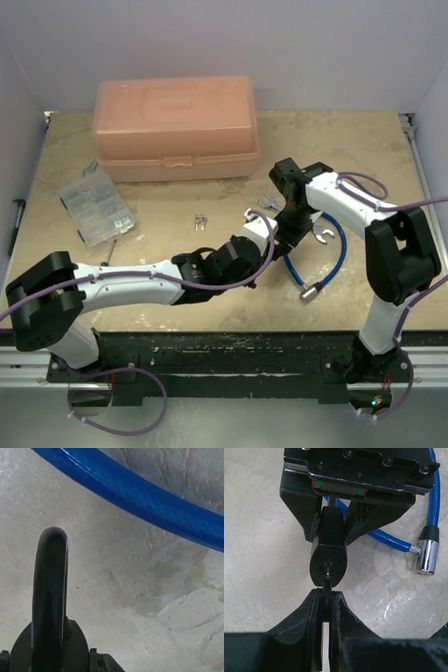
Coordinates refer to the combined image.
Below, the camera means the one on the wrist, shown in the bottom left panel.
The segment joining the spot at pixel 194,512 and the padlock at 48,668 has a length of 2.8 in.
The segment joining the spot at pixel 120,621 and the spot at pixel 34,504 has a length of 3.6 in.
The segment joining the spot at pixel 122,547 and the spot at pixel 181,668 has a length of 4.7 in.
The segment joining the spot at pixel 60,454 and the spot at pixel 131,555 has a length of 2.9 in.
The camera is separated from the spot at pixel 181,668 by 10.9 in.
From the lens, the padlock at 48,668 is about 4.7 in away.
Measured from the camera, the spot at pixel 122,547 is 7.4 in away.
